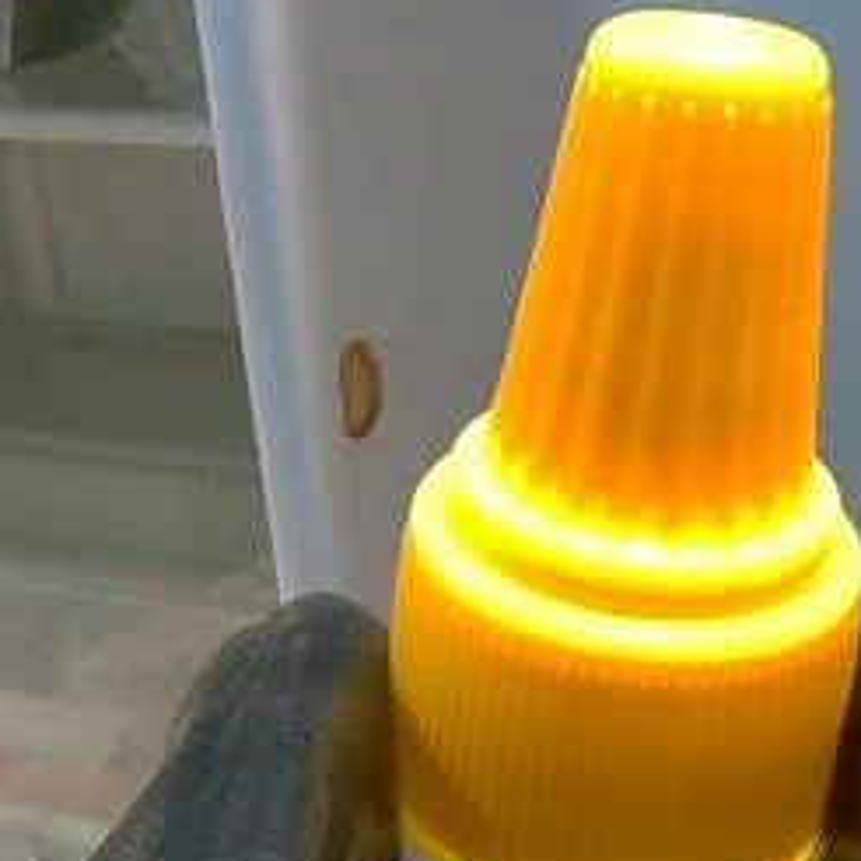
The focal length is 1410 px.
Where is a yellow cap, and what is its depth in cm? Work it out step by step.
Location: (628, 596)
Edge pixels: (445, 456), (838, 505)
Size in pixels = √((838 - 445)² + (505 - 456)²) = 396 px
Real size ≈ 2.2 cm
Distance from the camera = focal length × real size / size in pixels = 1410 × 2.2 / 396 = 7.8 cm
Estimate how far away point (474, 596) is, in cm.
7.5
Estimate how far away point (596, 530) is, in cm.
7.4
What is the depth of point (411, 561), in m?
0.08
